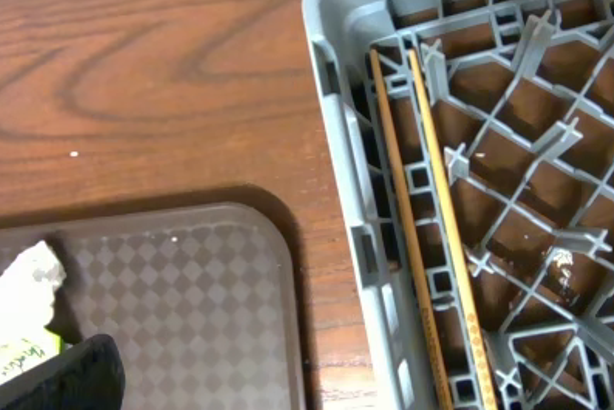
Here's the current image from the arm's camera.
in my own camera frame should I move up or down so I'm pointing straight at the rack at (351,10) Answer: up
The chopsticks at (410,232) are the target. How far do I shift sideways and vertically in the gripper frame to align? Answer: 3.0 cm to the right and 8.1 cm down
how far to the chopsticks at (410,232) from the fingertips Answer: 22.0 cm
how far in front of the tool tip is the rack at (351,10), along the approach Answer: 23.2 cm
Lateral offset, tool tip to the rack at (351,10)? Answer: 0.6 cm to the left
